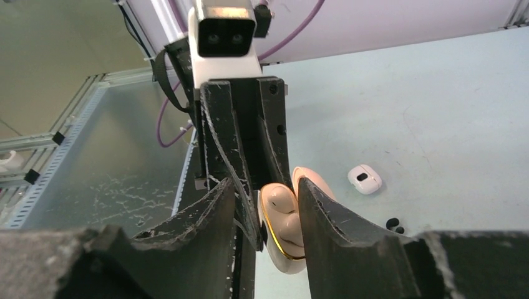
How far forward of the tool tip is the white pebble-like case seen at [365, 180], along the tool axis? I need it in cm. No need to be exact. 17 centimeters
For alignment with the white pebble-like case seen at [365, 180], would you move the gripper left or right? Right
